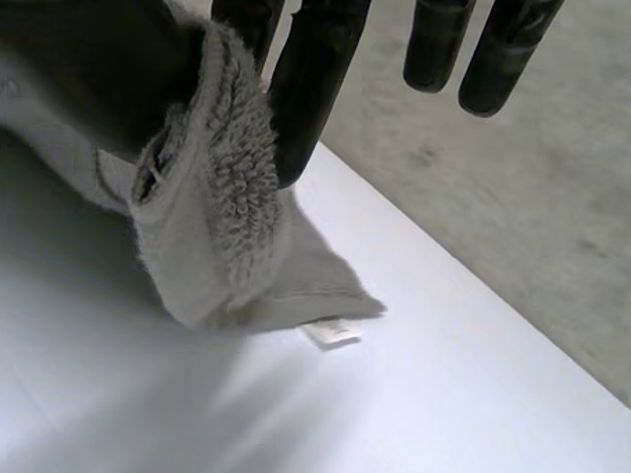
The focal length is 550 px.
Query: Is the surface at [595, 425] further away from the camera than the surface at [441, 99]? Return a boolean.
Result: False
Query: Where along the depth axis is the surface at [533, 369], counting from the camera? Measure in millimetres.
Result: 558 millimetres.
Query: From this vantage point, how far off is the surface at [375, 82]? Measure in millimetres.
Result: 686 millimetres.
